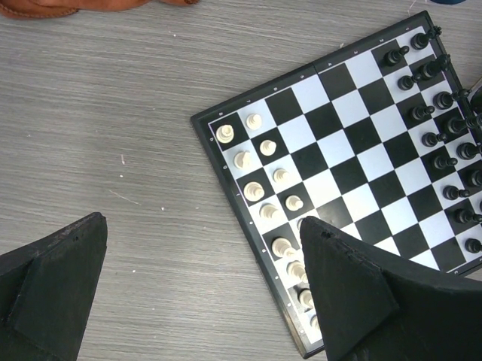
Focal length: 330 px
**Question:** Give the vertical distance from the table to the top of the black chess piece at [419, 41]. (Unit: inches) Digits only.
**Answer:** 1.6

